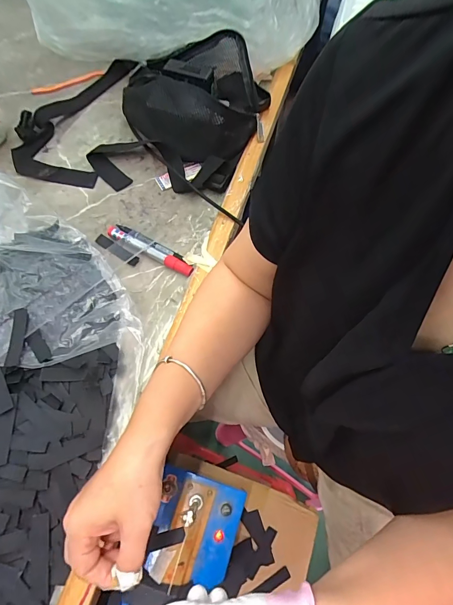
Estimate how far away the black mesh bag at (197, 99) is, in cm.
55.4
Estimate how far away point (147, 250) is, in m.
0.477
